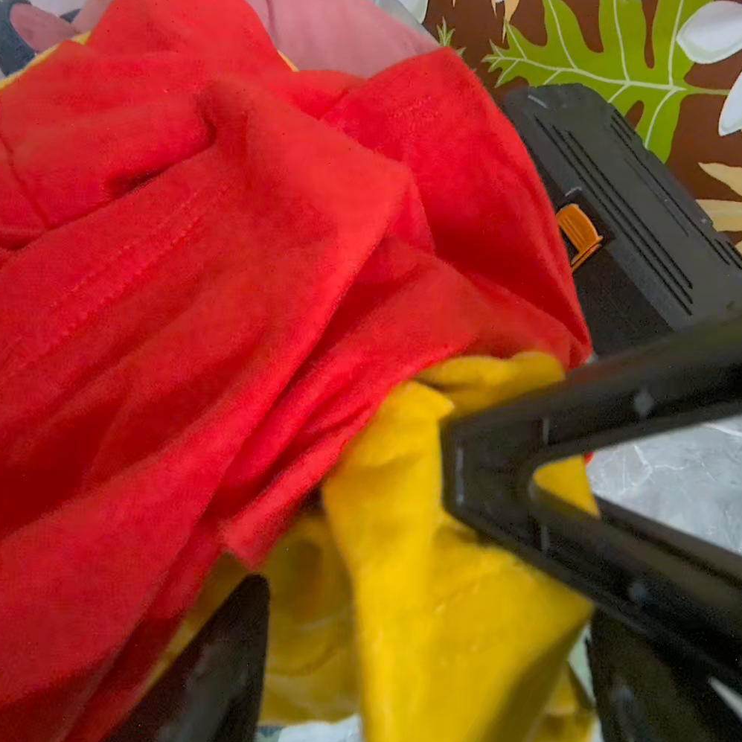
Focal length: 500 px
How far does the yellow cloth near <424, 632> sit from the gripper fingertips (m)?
approximately 0.016 metres
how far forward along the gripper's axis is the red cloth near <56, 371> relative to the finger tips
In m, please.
approximately 0.026 metres
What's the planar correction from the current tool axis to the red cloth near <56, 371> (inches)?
left: 2.9 inches, up: 1.3 inches
